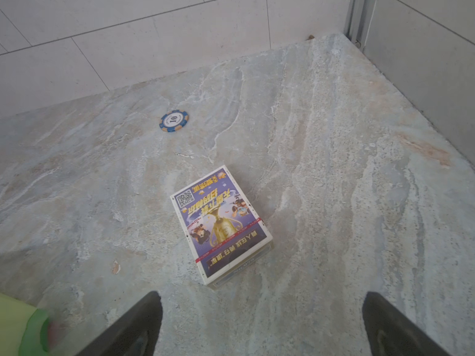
**To point the jaws dead-on at the poker chip, how much should they move horizontally and vertically in the gripper's frame?**
Slide 0.127 m to the left and 0.030 m up.

**How far must the arm move sideways so the gripper is aligned with the card box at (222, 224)?**
0.034 m to the left, more or less.

**The card box: still ahead of the fingertips after they advance 0.097 m in the direction they face? Answer yes or no.**
No

**Forward gap along the approach axis between gripper tips and the poker chip?**
0.232 m in the pointing direction.

